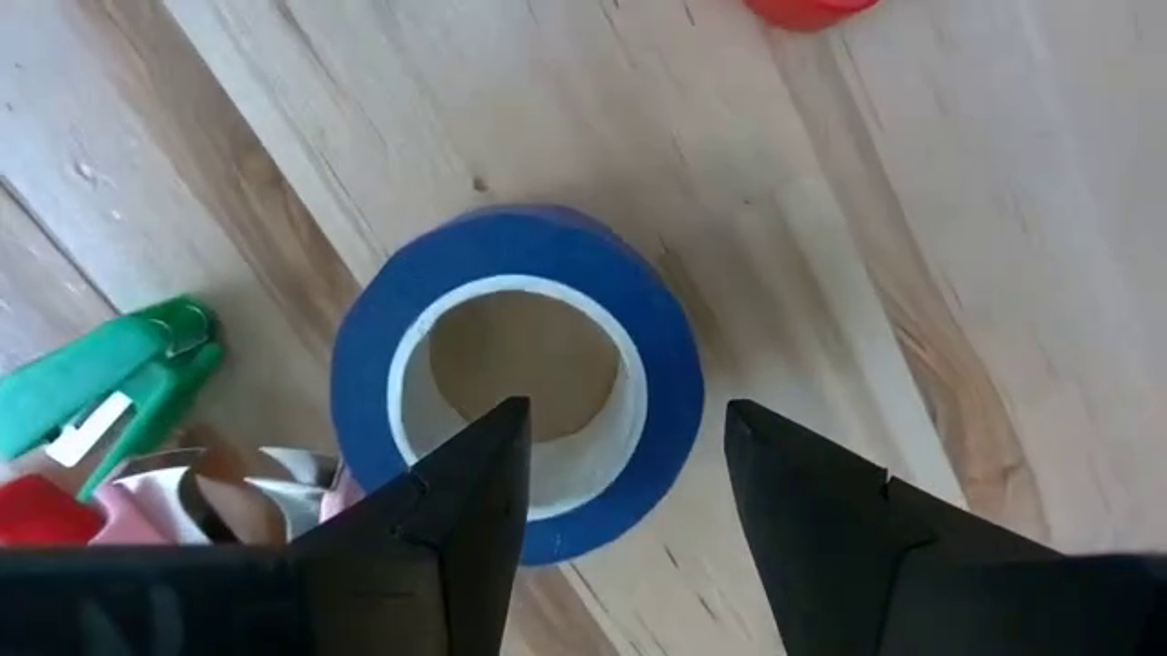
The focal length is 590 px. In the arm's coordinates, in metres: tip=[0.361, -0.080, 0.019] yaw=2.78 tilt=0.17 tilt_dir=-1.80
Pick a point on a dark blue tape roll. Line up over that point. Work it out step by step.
Dark blue tape roll: pixel (664, 383)
Going straight down, the gripper lands at: (642, 436)
Error right in the image ≈ 0.004 m
Error up in the image ≈ 0.013 m
Image right, in the arm's axes = (cos(yaw), sin(yaw)) = (cos(2.78), sin(2.78)) = (-0.935, 0.354)
Image up, in the arm's axes = (-sin(yaw), cos(yaw)) = (-0.354, -0.935)
Move = error right × image right + error up × image up = 0.004 × (-0.935, 0.354) + 0.013 × (-0.354, -0.935) = (-0.008, -0.011) m
Target = tip + move = (0.361, -0.080) + (-0.008, -0.011) = (0.353, -0.091) m
Distance to move = √((-0.008)² + (-0.011)²) = 0.014 m
Lined up before moving (within 0.02 m)? 0.014 < 0.02, so yes
